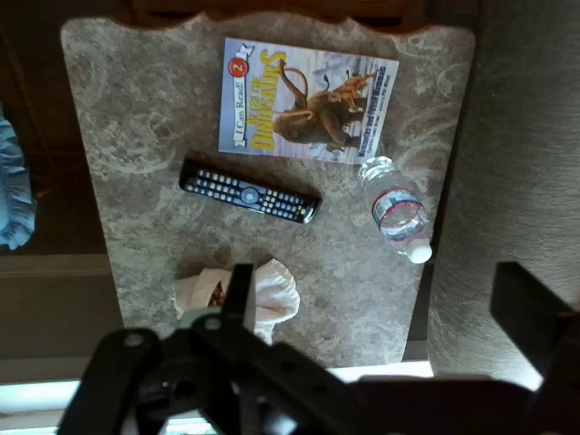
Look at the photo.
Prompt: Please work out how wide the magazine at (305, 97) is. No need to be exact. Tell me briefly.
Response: The magazine at (305, 97) is approximately 15 cm in width.

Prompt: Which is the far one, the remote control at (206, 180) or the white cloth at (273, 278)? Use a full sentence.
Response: Between the white cloth at (273, 278) and the remote control at (206, 180), the one that lies farther from the camera is the white cloth.

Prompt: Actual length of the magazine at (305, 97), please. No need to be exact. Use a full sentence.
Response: The longest measurement of the magazine at (305, 97) is around 23 cm.

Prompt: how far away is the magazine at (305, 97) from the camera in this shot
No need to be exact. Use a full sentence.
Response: The photo places the magazine at (305, 97) at a depth of 60 cm.

